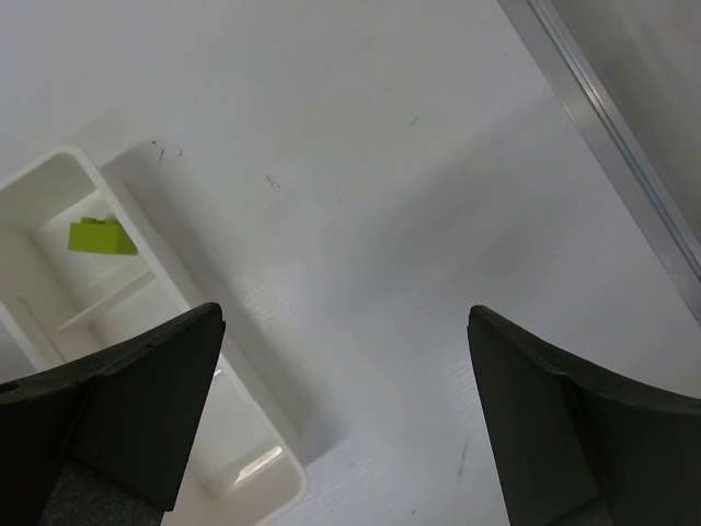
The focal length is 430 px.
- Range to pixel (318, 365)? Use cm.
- 33.0 cm
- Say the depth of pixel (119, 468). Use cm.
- 8.7 cm
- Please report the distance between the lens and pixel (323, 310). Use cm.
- 33.1 cm
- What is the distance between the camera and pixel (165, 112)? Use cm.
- 32.6 cm
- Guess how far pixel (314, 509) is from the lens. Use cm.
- 32.8 cm
